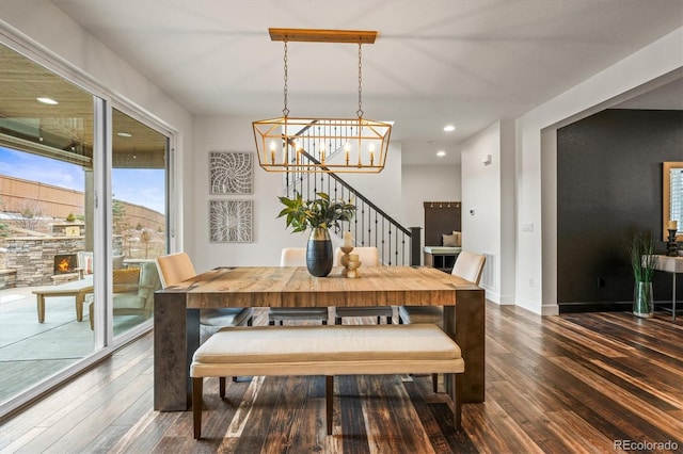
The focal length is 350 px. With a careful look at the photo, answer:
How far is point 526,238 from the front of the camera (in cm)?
465

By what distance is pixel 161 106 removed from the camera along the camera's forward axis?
383 cm

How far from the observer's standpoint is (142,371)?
268 cm

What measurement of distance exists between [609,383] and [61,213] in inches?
160

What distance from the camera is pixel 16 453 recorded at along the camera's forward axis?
66.7 inches

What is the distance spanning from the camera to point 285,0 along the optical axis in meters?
2.30

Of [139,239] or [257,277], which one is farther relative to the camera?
[139,239]

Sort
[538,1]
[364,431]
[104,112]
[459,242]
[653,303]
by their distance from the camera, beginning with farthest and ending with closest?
[459,242] > [653,303] > [104,112] > [538,1] > [364,431]

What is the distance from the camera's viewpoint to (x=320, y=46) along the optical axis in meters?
2.88

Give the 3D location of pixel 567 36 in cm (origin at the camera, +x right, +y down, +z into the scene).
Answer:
(177, -149, 275)

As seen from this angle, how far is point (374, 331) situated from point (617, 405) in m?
1.56

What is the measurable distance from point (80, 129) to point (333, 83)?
7.45 ft

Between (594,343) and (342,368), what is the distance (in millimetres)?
2800

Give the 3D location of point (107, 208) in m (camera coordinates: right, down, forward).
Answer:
(-1.99, -0.16, 2.98)

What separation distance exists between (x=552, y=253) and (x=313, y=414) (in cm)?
375

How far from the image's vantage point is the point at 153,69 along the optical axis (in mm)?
3326

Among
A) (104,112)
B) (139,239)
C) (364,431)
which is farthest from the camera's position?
(139,239)

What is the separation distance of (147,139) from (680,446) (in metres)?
4.80

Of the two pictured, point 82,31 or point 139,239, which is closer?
point 82,31

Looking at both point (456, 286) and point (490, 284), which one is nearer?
point (456, 286)

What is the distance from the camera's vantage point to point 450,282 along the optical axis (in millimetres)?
2324

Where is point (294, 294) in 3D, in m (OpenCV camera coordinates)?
(-0.27, 0.39, 2.01)

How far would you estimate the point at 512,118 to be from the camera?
4867mm
